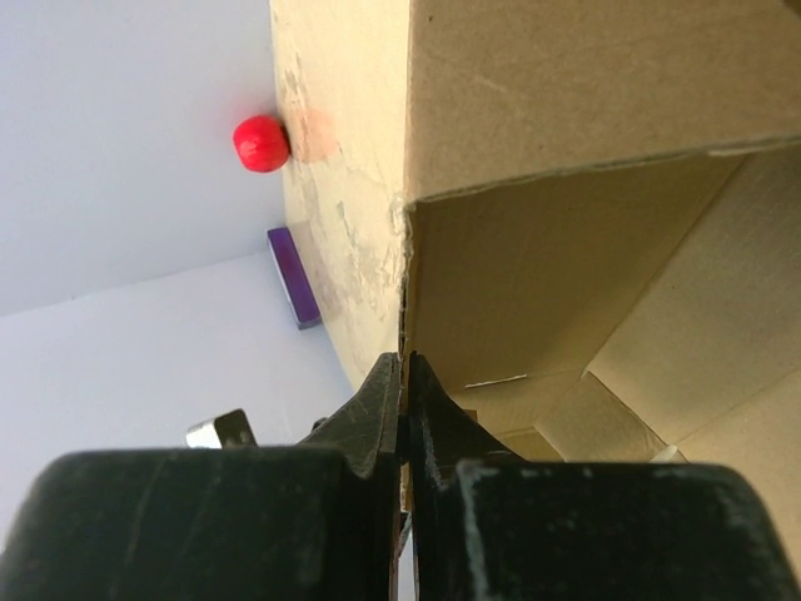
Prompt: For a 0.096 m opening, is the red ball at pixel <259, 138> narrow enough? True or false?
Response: true

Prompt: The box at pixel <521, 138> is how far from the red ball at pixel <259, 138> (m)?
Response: 0.648

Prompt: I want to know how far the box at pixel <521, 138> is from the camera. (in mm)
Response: 87

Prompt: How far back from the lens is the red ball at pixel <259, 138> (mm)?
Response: 663

